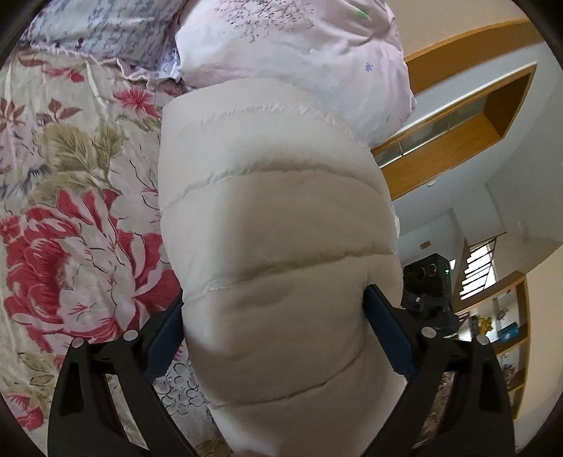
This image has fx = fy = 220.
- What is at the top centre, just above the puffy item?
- It is a pale pillow with a floral print.
- does the cream quilted jacket at (274, 253) sit closer to the lens than the point at (299, 53) does
(Y/N)
- Y
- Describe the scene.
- A black gripper is holding a puffy cream quilted item above a bed with floral bedding. Pillows lie near the top of the view. On the right, the room shows pale walls and wooden shelving, strongly curved by the wide-angle lens.
- distance from camera to point (440, 246)?
- The camera is 360.2 cm from point (440, 246).
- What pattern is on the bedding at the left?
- Red and pink flowers with leaves
